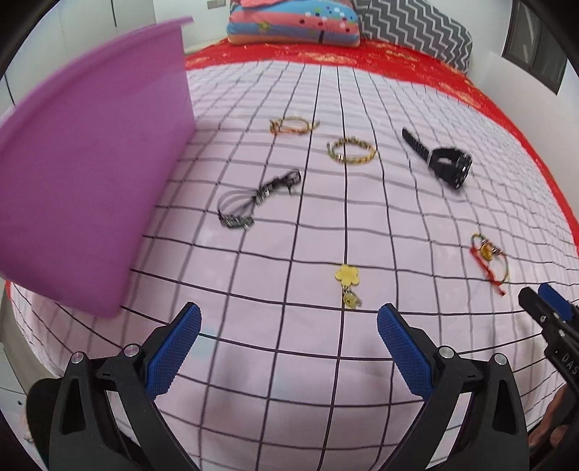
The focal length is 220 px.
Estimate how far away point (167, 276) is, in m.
0.18
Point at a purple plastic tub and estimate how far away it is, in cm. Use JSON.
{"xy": [135, 103], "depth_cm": 13.4}
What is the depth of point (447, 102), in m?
0.44
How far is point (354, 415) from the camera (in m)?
0.12
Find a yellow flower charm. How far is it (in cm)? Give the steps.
Position in the image: (346, 275)
Edges: (346, 264), (347, 287)
Apparent span = √((347 − 346)² + (287 − 264)²) = 23 px
True span ≈ 2.0 cm
Depth = focal length × true span / apparent span = 220 × 2.0 / 23 = 19.1 cm
